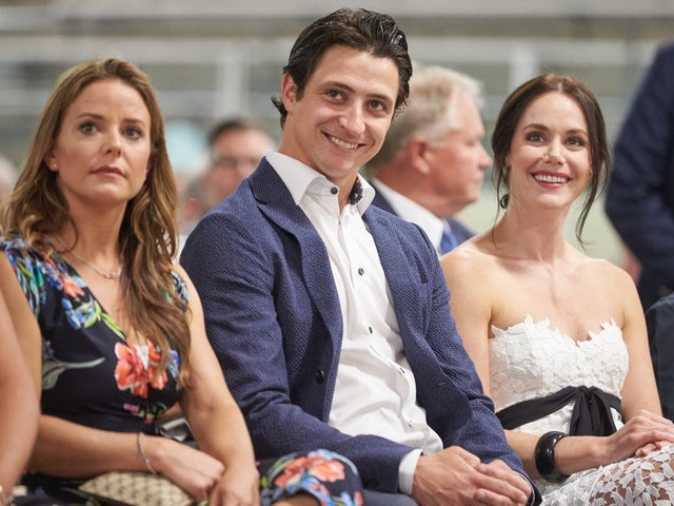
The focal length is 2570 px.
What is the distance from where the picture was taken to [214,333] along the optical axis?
565cm

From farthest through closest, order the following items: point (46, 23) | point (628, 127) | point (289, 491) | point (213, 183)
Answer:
point (46, 23) → point (213, 183) → point (628, 127) → point (289, 491)

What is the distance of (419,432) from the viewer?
5.80m

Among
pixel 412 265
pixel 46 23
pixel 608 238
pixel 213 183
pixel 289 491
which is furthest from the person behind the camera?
pixel 46 23

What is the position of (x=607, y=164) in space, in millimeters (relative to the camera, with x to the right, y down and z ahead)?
(744, -242, 7089)

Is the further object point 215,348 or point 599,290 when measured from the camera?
point 599,290

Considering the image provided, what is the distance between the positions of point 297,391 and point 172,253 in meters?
0.43

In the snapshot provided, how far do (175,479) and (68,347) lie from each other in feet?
1.20

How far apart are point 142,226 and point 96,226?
206 mm

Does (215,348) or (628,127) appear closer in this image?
(215,348)

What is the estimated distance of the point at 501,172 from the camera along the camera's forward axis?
7177 mm

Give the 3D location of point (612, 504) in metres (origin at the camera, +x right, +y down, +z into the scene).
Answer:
(0.61, 0.55, 5.68)

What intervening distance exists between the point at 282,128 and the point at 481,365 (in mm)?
781

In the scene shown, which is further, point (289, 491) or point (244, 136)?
point (244, 136)

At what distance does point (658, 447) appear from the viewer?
587 cm

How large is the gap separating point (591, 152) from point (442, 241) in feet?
7.35

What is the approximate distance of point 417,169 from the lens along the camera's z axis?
9.42 metres

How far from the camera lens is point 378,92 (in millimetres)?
6048

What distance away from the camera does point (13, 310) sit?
5014 mm

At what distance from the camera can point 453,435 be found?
5918 millimetres

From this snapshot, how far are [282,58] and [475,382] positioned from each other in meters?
9.94

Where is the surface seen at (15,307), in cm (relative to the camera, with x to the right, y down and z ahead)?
(-63, 11, 502)

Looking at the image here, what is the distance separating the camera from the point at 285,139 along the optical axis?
622 cm
